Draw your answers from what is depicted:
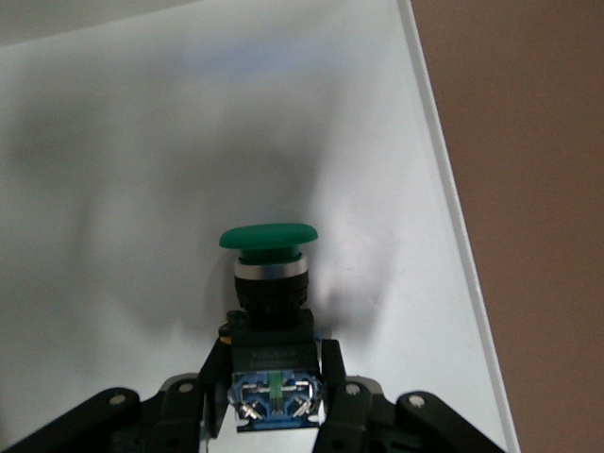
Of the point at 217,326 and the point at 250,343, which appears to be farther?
the point at 217,326

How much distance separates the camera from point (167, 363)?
0.557 feet

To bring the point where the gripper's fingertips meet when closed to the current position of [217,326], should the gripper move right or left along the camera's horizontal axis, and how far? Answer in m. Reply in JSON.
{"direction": "left", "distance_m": 0.030}

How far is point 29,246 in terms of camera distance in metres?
0.165

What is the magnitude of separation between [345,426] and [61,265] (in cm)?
14.6

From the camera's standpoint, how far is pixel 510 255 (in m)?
0.181

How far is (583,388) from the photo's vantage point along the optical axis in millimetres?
185

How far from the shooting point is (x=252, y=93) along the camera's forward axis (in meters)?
0.167

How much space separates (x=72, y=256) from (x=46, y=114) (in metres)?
0.065

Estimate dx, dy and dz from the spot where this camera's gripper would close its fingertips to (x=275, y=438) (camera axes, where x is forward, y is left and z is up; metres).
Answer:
(0.007, 0.003, -0.039)

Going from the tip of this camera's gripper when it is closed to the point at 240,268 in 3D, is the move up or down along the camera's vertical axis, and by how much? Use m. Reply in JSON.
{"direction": "up", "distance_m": 0.044}

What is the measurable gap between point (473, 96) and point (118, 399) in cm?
19.3

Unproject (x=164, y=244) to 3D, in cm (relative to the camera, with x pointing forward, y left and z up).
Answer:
(16.8, 6.5, -0.8)

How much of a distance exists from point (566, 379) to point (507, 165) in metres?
0.114

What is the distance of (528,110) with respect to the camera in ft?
0.588

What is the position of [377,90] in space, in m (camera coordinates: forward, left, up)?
(0.170, -0.034, 0.064)

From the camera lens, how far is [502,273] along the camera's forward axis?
18.1 cm

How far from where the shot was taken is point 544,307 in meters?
0.183

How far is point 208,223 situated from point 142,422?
86 millimetres

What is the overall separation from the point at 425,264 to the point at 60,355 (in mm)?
176

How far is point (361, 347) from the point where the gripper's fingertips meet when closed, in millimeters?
40

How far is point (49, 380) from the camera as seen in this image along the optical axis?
168 millimetres

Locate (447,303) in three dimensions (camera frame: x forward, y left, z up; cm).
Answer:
(17.6, -6.9, -3.6)

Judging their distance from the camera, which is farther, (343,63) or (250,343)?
(343,63)

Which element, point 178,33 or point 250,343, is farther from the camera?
point 178,33
